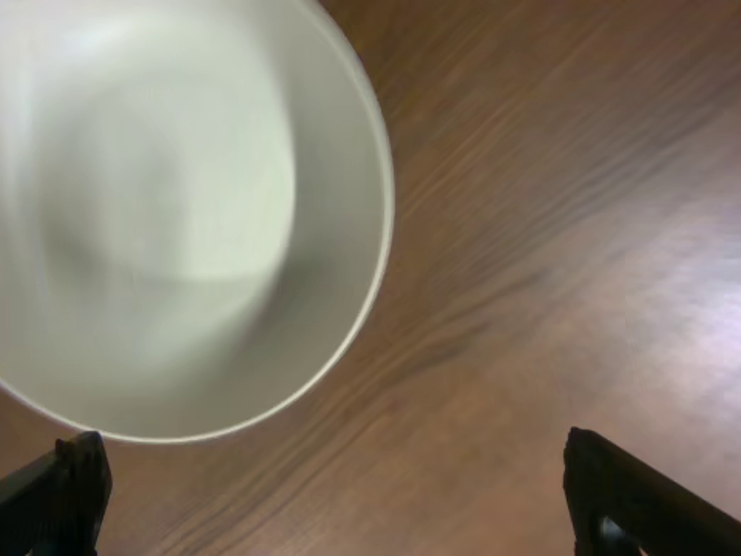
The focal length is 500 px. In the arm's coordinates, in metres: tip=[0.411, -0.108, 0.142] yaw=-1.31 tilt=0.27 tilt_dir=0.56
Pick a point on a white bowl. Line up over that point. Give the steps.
White bowl: at (141, 175)
Where the gripper would land: (350, 298)
Error right in the picture: about -0.101 m
Error up in the picture: about 0.056 m
Picture right, in the arm's axes = (cos(yaw), sin(yaw)) = (cos(-1.31), sin(-1.31)) = (0.258, -0.966)
Picture up, in the arm's axes = (-sin(yaw), cos(yaw)) = (0.966, 0.258)
Move = error right * picture right + error up * picture up = -0.101 * (0.258, -0.966) + 0.056 * (0.966, 0.258) = (0.028, 0.112) m
Goal = tip + move = (0.411, -0.108) + (0.028, 0.112) = (0.439, 0.004) m
Distance to move = sqrt(0.028^2 + 0.112^2) = 0.115 m
Lined up to begin with (within 0.02 m)? 0.115 >= 0.02, so no
